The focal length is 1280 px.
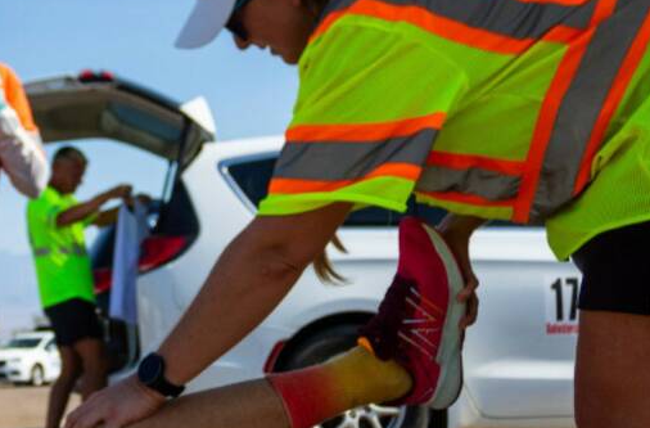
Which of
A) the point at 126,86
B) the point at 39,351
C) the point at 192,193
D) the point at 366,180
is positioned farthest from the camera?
the point at 39,351

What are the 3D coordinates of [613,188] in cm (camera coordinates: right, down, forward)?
(51, -4, 239)

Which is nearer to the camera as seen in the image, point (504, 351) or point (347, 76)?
point (347, 76)

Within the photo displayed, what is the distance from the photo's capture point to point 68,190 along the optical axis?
8.53 m

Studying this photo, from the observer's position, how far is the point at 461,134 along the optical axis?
240 cm

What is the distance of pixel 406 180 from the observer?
7.25 ft

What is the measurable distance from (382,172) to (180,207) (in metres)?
4.80

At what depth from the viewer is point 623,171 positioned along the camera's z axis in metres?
2.38

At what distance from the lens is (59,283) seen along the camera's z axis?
312 inches

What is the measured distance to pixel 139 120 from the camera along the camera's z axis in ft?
30.1

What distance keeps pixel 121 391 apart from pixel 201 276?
4.41 m

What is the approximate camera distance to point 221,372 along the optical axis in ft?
22.4

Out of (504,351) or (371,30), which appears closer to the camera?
(371,30)

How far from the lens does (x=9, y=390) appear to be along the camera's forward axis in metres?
26.3

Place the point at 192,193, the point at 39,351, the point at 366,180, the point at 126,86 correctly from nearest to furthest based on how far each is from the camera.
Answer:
the point at 366,180, the point at 192,193, the point at 126,86, the point at 39,351

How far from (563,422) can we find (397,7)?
5.18m

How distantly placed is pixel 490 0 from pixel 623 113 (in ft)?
1.06

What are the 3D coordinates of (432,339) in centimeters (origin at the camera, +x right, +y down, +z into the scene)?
(21, 25, 257)

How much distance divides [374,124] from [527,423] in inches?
201

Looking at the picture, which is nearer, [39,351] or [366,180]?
[366,180]

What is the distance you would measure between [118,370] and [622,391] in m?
5.60

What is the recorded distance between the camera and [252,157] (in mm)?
7016

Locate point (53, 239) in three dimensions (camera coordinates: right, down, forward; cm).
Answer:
(-176, 16, 817)
